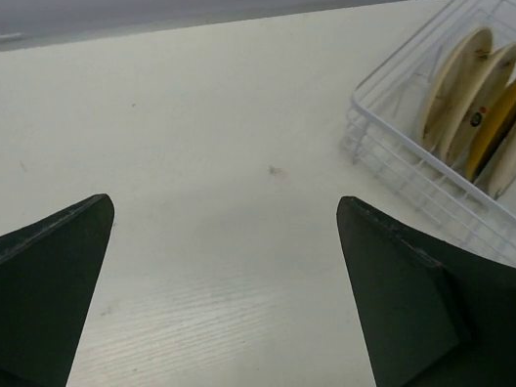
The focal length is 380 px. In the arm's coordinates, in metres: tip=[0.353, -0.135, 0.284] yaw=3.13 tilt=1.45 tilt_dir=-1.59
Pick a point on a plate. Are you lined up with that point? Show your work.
Plate: pixel (500, 118)
Going straight down, the gripper lands at: (215, 320)
Error right in the picture ~ 0.268 m
Error up in the picture ~ 0.166 m
Picture right, in the arm's axes = (cos(yaw), sin(yaw)) = (cos(3.13), sin(3.13)) = (-1.000, 0.012)
Picture up, in the arm's axes = (-sin(yaw), cos(yaw)) = (-0.012, -1.000)
Move = error right * picture right + error up * picture up = 0.268 * (-1.000, 0.012) + 0.166 * (-0.012, -1.000) = (-0.270, -0.163) m
Goal = tip + move = (0.353, -0.135) + (-0.270, -0.163) = (0.083, -0.298) m
Distance to move = sqrt((-0.270)**2 + (-0.163)**2) = 0.315 m
Lined up (within 0.02 m)? 0.315 >= 0.02, so no
